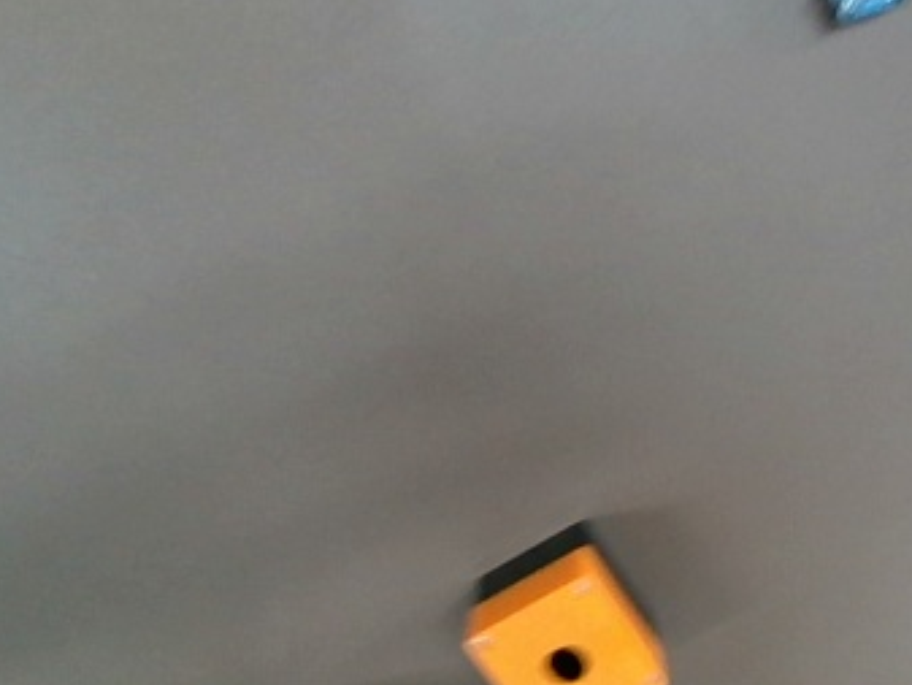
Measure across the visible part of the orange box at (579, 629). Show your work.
True size ≈ 8.2 cm
Edges: (491, 682), (630, 599)
Apparent size = √((630 − 491)² + (682 − 599)²) = 162 px
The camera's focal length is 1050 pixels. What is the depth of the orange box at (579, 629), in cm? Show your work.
Depth = focal length × true size ÷ apparent size = 1050 × 8.2 ÷ 162 = 53.1 cm
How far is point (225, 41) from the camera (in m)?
0.49
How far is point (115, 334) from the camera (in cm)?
53.4
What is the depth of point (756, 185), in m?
0.52
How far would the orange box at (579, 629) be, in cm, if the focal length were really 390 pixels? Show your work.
Depth = focal length × true size ÷ apparent size = 390 × 8.2 ÷ 162 = 19.7 cm
